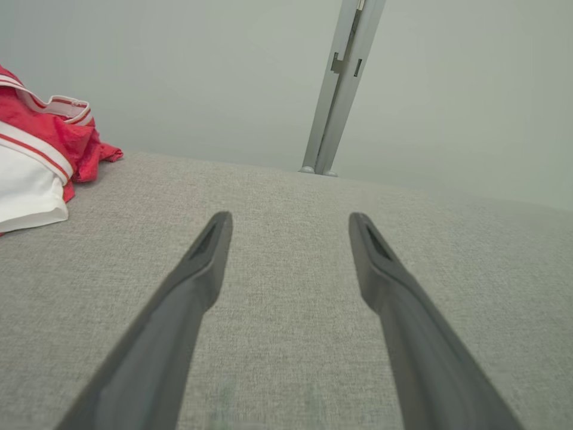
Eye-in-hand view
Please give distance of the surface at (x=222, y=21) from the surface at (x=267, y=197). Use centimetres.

about 40.7 cm

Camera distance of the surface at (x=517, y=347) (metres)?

about 0.221 m

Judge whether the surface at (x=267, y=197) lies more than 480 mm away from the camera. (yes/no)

no

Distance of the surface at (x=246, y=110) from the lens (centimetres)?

about 62.2 cm

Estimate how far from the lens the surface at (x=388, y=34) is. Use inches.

about 22.4 in

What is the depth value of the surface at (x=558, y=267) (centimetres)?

about 32.8 cm

